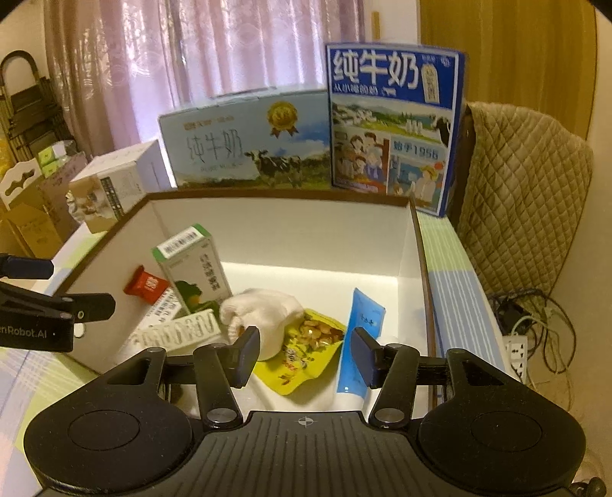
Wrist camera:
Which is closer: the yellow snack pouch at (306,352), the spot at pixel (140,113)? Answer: Should be the yellow snack pouch at (306,352).
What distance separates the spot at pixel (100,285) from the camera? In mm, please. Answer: Approximately 273 millimetres.
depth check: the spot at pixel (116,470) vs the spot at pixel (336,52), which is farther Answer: Farther: the spot at pixel (336,52)
